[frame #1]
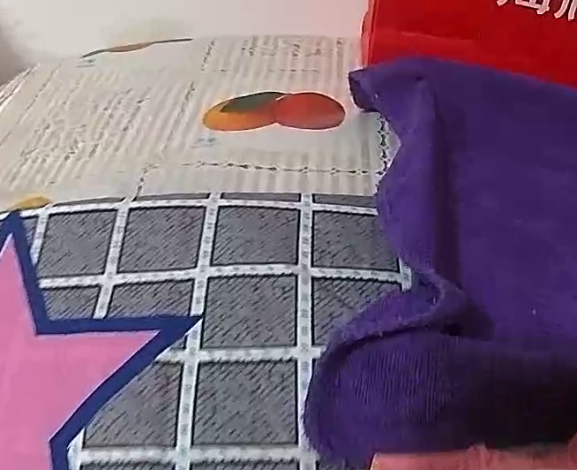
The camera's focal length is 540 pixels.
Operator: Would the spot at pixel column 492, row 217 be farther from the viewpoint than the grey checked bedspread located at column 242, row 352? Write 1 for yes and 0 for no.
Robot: 1
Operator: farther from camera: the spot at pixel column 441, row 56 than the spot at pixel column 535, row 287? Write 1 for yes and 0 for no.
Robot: 1
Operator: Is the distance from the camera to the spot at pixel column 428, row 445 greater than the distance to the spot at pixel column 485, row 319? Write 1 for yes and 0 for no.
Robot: 0
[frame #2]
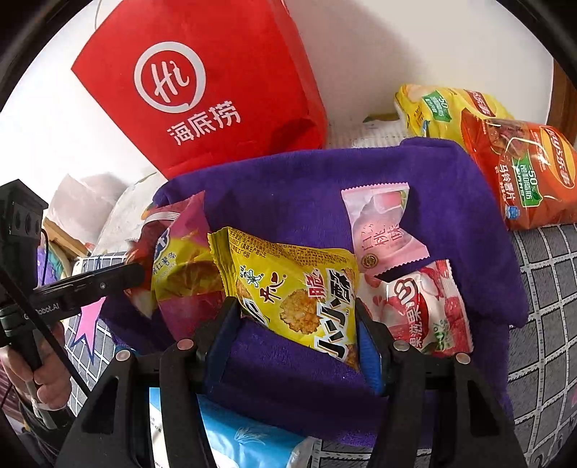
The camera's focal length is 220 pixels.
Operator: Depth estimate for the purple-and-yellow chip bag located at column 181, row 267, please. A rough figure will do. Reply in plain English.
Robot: The scene depth at the purple-and-yellow chip bag located at column 181, row 267 is 133 mm.
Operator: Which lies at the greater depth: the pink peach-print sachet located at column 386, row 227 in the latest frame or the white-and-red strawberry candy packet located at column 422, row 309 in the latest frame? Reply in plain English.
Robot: Of the pink peach-print sachet located at column 386, row 227 in the latest frame and the white-and-red strawberry candy packet located at column 422, row 309 in the latest frame, the camera is farther from the pink peach-print sachet.
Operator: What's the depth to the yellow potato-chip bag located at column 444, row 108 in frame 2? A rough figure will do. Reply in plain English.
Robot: The camera is separated from the yellow potato-chip bag located at column 444, row 108 in frame 2 by 156 mm.
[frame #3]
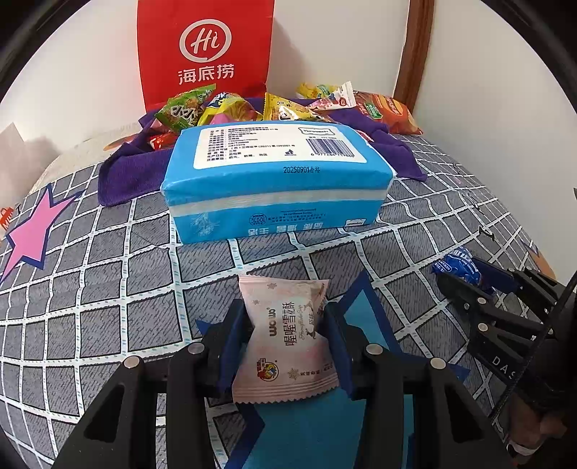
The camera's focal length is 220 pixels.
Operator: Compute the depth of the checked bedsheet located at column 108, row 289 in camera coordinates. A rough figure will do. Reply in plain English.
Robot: Seen from the camera, the checked bedsheet located at column 108, row 289 lies at a depth of 118 mm.
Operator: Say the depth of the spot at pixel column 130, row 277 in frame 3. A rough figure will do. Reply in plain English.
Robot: The spot at pixel column 130, row 277 in frame 3 appears at a camera distance of 126 mm.
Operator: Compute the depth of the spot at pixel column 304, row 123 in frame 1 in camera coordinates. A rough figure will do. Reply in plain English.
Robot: Relative to the camera, the spot at pixel column 304, row 123 in frame 1 sits at a depth of 315 mm.
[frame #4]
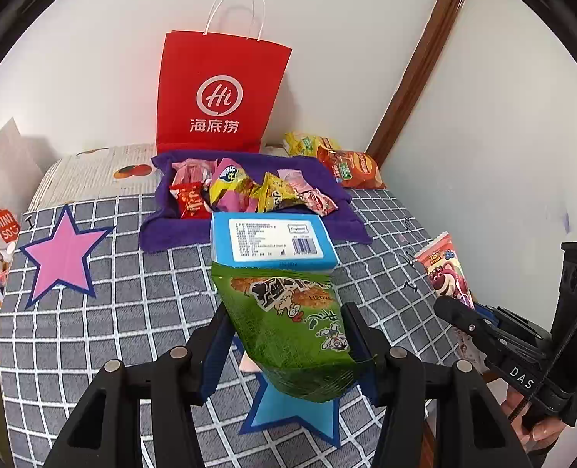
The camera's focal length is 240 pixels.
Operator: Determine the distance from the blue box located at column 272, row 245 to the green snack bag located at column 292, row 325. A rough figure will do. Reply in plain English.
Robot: The blue box located at column 272, row 245 and the green snack bag located at column 292, row 325 are 203 mm apart.
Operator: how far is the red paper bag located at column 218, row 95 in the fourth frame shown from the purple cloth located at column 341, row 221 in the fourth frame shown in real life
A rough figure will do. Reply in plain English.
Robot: The distance separating the purple cloth located at column 341, row 221 in the fourth frame shown and the red paper bag located at column 218, row 95 in the fourth frame shown is roughly 321 mm.
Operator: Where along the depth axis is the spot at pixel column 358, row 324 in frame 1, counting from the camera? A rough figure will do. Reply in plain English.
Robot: The scene depth at the spot at pixel column 358, row 324 in frame 1 is 159 mm.
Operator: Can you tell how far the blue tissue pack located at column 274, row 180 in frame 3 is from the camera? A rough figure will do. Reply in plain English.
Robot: From where the picture was taken, the blue tissue pack located at column 274, row 180 in frame 3 is about 128 mm away.
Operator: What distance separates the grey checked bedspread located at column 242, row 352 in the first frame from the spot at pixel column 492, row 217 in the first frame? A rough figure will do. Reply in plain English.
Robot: Straight-line distance, the grey checked bedspread located at column 242, row 352 in the first frame to the spot at pixel column 492, row 217 in the first frame: 134 mm.
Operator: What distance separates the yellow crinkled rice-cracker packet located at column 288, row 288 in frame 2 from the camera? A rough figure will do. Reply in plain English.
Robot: Looking through the camera, the yellow crinkled rice-cracker packet located at column 288, row 288 in frame 2 is about 95 mm away.
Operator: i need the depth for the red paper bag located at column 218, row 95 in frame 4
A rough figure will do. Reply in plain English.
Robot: The red paper bag located at column 218, row 95 in frame 4 lies at roughly 366 mm from the camera.
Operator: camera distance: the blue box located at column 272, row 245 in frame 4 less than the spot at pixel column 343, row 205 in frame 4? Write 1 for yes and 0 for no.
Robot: 1
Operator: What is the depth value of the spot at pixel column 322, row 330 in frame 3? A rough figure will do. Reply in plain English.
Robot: The scene depth at the spot at pixel column 322, row 330 in frame 3 is 106 mm.
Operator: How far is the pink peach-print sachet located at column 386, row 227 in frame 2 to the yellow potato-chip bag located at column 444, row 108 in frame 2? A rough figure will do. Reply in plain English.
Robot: The vector from the pink peach-print sachet located at column 386, row 227 in frame 2 to the yellow potato-chip bag located at column 444, row 108 in frame 2 has a length of 158 mm.
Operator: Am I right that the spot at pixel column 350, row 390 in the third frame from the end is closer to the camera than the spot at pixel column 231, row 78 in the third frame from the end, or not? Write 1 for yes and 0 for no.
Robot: 1
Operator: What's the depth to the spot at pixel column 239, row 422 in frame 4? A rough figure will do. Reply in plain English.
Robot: Looking through the camera, the spot at pixel column 239, row 422 in frame 4 is about 177 mm away.
